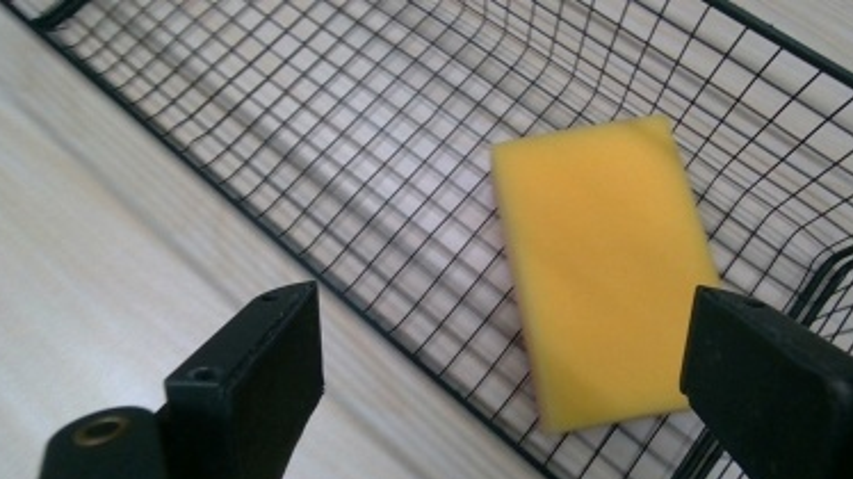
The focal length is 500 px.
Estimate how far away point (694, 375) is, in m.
0.093
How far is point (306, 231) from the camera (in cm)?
21.6
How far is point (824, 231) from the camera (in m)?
0.209
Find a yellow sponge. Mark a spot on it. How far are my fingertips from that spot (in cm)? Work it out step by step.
Where the fingertips would meet: pixel (492, 302), depth ≈ 11.2 cm
Yellow sponge: pixel (603, 268), depth ≈ 17.9 cm
Forward = object depth - fingertip depth = 17.9 - 11.2 = 6.7 cm
Right of the fingertips ≈ 4.5 cm
Down from the fingertips ≈ -0.8 cm
Total distance = √(forward² + right² + down²) = √(6.7² + 4.5² + (-0.8)²) = 8.1 cm
